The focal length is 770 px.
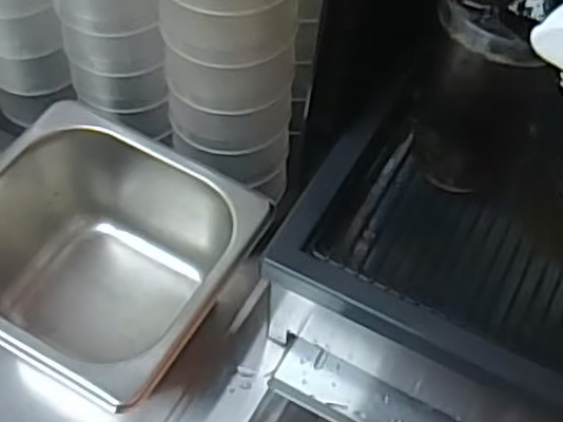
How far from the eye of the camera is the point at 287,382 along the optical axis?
0.501 m

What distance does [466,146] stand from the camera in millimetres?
439

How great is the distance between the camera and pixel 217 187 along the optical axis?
48.9 centimetres

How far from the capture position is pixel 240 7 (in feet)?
1.445

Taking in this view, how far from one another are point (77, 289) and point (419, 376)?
0.247 m

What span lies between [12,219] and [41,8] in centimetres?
15.4

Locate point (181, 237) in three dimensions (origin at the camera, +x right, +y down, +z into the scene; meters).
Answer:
(-0.071, 0.020, 0.549)

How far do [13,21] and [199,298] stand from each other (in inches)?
10.54

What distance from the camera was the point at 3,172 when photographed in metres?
0.499

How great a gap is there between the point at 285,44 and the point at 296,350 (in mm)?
201

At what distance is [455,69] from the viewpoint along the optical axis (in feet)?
1.325

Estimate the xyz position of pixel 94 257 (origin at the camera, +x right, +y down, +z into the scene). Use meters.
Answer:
(-0.137, 0.035, 0.563)

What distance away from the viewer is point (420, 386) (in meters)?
0.500

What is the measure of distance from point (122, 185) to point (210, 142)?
0.079 m

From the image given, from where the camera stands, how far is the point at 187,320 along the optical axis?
0.437 metres

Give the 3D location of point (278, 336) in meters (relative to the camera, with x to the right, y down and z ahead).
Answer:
(-0.002, 0.086, 0.522)

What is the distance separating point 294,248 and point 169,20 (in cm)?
15.8

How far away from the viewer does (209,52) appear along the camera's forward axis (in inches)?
18.64
